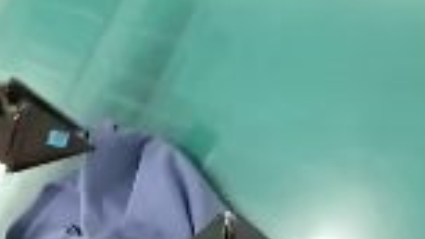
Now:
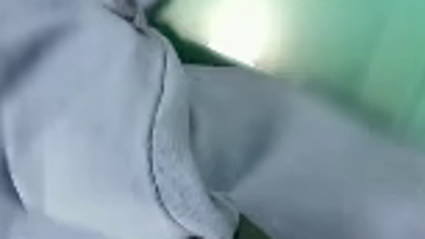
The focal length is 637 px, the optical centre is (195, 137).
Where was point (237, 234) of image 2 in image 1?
on the gripper
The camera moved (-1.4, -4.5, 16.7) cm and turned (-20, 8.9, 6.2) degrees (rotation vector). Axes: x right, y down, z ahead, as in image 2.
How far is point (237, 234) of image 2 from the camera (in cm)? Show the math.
Same point in image 1: it moves with the camera, so can't triangulate
Depth ~ 15.0 cm
